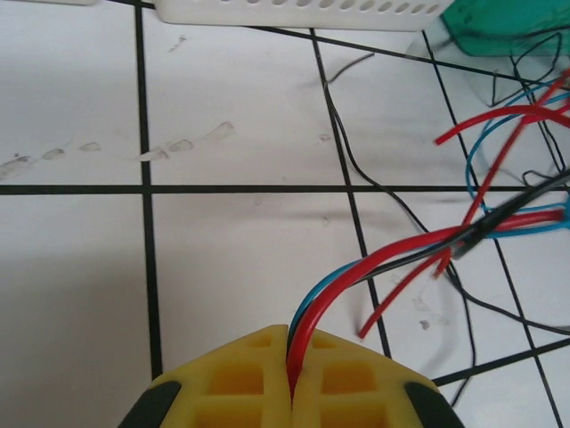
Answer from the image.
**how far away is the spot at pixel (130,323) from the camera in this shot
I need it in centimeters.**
~12.7 cm.

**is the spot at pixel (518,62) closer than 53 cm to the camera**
Yep.

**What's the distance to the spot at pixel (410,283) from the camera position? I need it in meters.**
~0.180 m.

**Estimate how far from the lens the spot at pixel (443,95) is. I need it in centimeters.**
~24.5 cm.

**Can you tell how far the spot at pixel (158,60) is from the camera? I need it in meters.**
~0.167 m.

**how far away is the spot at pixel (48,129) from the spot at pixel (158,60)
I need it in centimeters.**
~6.0 cm.

